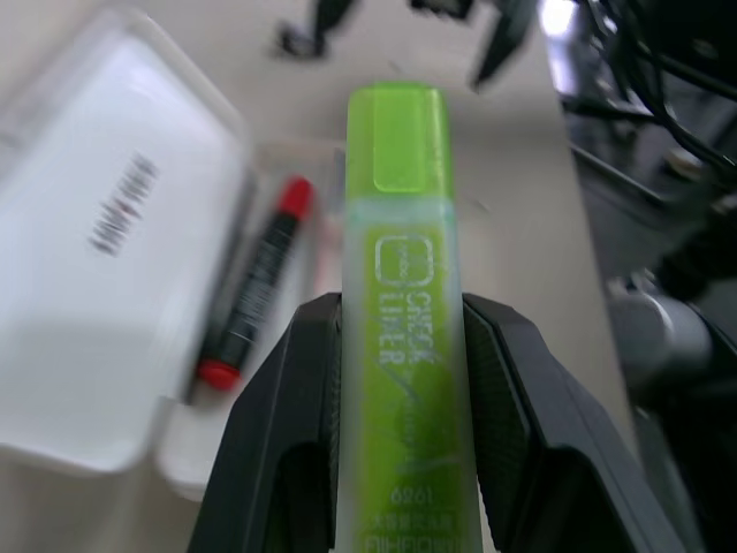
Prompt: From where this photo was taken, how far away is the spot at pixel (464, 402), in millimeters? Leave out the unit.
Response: 80

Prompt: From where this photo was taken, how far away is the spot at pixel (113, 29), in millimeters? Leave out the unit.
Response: 197

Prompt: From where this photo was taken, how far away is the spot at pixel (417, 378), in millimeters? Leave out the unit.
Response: 79

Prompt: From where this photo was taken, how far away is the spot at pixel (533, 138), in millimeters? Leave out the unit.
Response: 308

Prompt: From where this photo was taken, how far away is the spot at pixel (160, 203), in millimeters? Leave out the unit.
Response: 202

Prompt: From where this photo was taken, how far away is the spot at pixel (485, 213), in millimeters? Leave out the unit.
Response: 265

